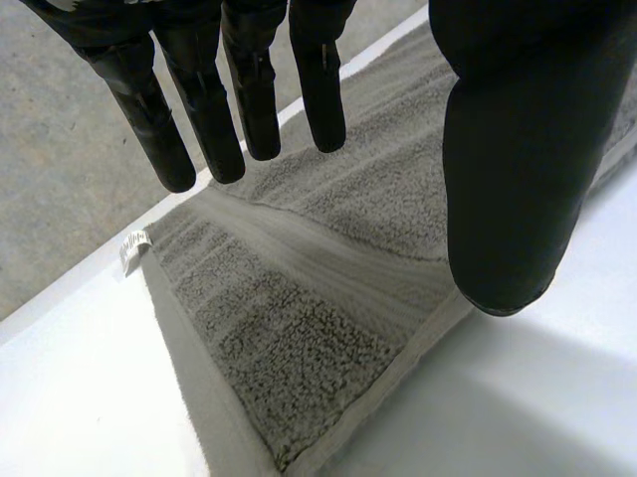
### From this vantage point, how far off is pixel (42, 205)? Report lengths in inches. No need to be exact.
The depth is 21 in.

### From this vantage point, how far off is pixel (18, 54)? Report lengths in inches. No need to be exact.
The depth is 19 in.

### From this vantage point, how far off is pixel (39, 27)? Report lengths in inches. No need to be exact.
The depth is 20 in.

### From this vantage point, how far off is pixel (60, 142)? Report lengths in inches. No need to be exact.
The depth is 21 in.

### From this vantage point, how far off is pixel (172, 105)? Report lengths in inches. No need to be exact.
The depth is 23 in.

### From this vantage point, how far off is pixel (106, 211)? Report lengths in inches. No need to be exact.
The depth is 23 in.

